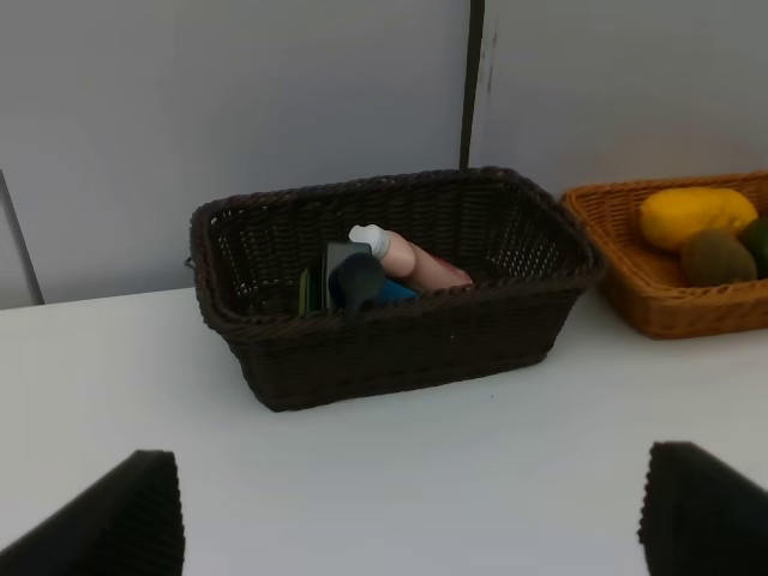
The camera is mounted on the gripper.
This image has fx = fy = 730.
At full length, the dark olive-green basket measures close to 30 centimetres.
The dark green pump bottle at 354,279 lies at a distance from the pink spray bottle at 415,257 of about 12 centimetres.
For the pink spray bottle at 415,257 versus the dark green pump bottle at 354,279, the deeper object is the pink spray bottle.
